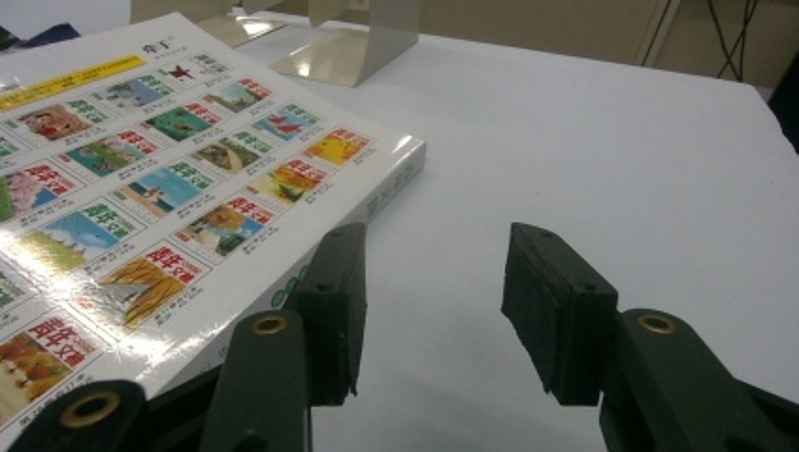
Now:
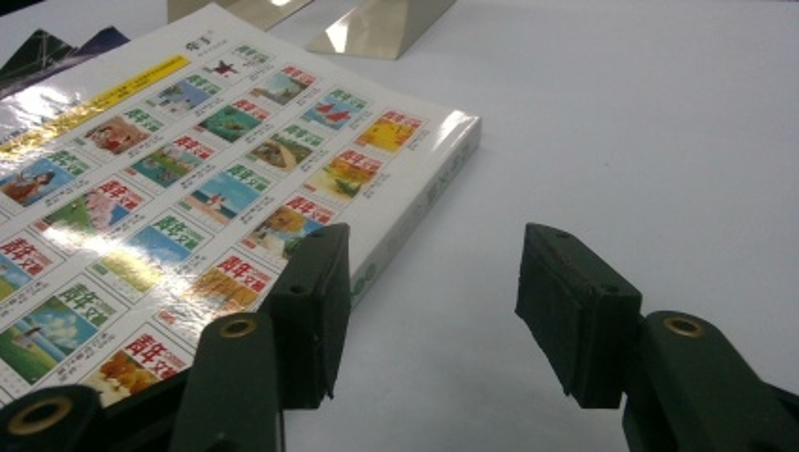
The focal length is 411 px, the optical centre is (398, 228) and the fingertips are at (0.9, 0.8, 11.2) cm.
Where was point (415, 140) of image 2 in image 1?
[361, 156]
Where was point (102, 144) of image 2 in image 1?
[37, 129]
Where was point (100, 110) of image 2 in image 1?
[40, 96]
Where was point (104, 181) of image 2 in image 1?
[33, 165]
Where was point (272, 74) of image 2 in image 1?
[228, 83]
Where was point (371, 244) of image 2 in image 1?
[307, 246]
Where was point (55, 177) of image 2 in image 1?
out of view
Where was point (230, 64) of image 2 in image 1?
[187, 70]
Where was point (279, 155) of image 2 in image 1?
[226, 157]
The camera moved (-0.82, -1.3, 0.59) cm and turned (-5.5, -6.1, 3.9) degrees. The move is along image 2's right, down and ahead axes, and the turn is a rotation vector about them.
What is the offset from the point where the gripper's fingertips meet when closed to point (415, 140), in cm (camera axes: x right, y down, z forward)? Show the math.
In image 1: (361, 156)
Lens distortion: small
Without the rotation = (361, 156) rotated by (5.5, 6.1, -3.9) degrees = (398, 116)
Disparity in y = 116 - 140 = -24 px
Pixels from centre = 116 - 228 = -112 px
Depth = (focal length * move down - pixels from centre * move ahead) / disparity = (411 * (-1.3) - (-112) * 0.59) / (-24) = (-534.3 - (-66.08)) / (-24) = -468.22 / (-24) = 19.5 cm
Right of the camera = (x - centre x) * depth / focal length = (415 - 398) * 19.5 / 411 = 0.8 cm
Down from the camera = (y - centre y) * depth / focal length = (140 - 228) * 19.5 / 411 = -4.2 cm
Offset = (right, down, depth) - fingertips = (0.8, -4.2, 19.5) - (0.9, 0.8, 11.2) = (-0.1, -5.0, 8.3) cm
Would closing now pinch that exact spot? no
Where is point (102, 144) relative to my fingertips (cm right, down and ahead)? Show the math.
In image 1: (37, 129)
Lens distortion: small
Without the rotation = (37, 129) rotated by (5.5, 6.1, -3.9) degrees = (94, 119)
Disparity in y = 119 - 144 = -25 px
Pixels from centre = 119 - 228 = -109 px
Depth = (focal length * move down - pixels from centre * move ahead) / disparity = (411 * (-1.3) - (-109) * 0.59) / (-25) = (-534.3 - (-64.31)) / (-25) = -469.99 / (-25) = 18.8 cm
Right of the camera ~ -13.7 cm
Down from the camera ~ -3.9 cm
Offset = (right, down, depth) - fingertips = (-13.7, -3.9, 18.8) - (0.9, 0.8, 11.2) = (-14.6, -4.7, 7.6) cm
Would closing now pinch that exact spot? no
